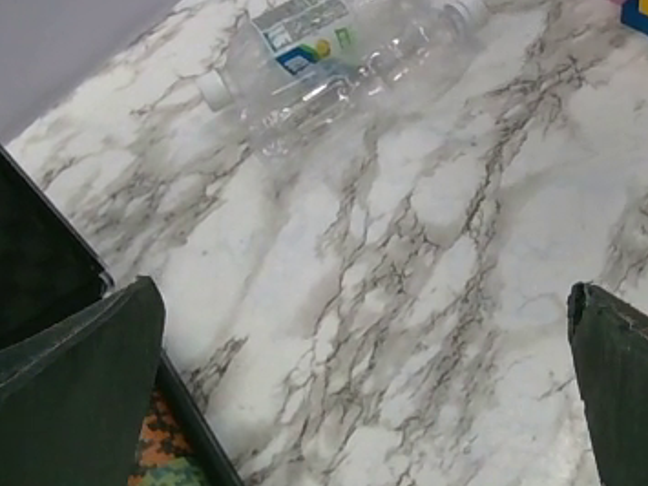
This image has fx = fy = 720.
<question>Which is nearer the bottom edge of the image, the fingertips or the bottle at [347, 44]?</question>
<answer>The fingertips</answer>
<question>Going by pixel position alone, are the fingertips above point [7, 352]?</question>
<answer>Yes</answer>
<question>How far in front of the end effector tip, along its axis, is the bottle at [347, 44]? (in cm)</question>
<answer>38.2 centimetres</answer>
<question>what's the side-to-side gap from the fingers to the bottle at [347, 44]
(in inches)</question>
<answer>Left by 1.2 inches</answer>
